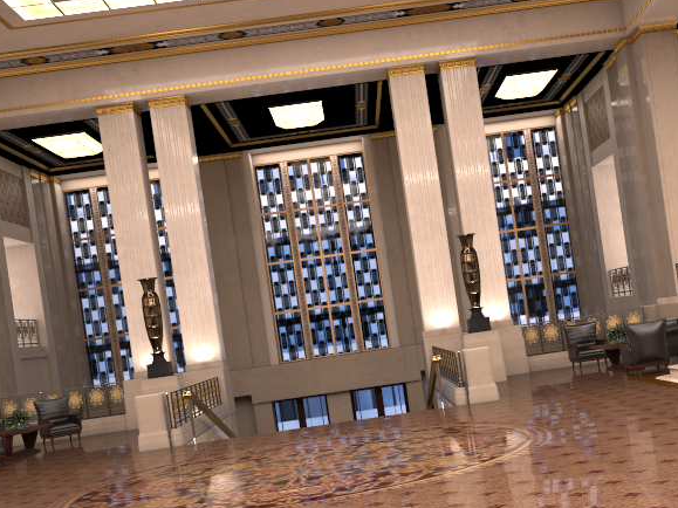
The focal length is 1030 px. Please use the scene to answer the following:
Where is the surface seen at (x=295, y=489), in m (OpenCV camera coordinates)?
(-0.39, 2.10, 9.10)

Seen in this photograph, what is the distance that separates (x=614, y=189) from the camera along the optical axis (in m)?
25.3

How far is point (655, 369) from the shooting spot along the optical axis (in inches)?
647

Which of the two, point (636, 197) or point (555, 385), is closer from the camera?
point (555, 385)

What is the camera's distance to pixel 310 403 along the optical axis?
89.1 feet

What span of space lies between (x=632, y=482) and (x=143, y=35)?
15101 mm

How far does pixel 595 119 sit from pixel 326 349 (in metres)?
9.21

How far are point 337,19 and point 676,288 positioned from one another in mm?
8308

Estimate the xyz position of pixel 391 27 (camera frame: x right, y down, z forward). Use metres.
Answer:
(1.05, -4.44, 20.64)

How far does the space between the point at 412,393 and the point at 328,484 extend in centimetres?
1772

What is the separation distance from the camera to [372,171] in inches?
1081

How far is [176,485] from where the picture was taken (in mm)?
10667

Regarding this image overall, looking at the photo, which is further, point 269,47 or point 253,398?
point 253,398

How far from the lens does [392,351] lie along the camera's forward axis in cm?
2669

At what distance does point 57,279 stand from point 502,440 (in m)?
18.8

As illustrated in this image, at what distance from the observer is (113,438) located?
18.5m

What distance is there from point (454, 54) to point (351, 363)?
30.6 feet

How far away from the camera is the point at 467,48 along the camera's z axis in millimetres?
20562

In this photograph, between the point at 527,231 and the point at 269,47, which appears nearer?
the point at 269,47

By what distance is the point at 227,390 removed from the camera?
66.8 feet

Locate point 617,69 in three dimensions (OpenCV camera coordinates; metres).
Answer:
(5.76, -3.81, 21.35)

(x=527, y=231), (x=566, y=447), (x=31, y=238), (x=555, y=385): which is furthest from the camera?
(x=527, y=231)

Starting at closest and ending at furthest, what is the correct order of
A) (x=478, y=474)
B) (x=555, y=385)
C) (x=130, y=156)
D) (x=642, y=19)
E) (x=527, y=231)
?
(x=478, y=474) → (x=555, y=385) → (x=642, y=19) → (x=130, y=156) → (x=527, y=231)
